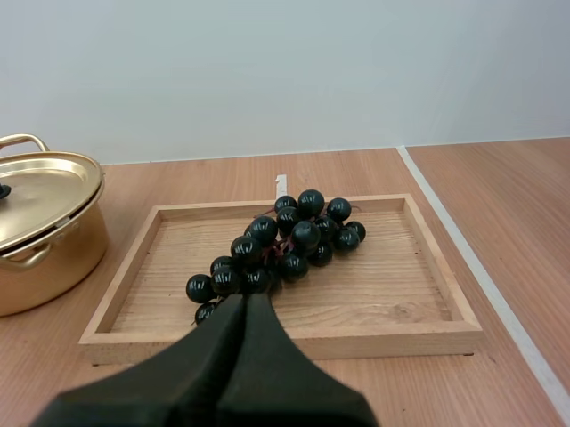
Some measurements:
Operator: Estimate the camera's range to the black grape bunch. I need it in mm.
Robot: The depth is 263 mm.
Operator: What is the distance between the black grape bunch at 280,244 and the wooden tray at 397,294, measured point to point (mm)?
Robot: Just about 96 mm.
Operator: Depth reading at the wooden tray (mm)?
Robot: About 261 mm from the camera.
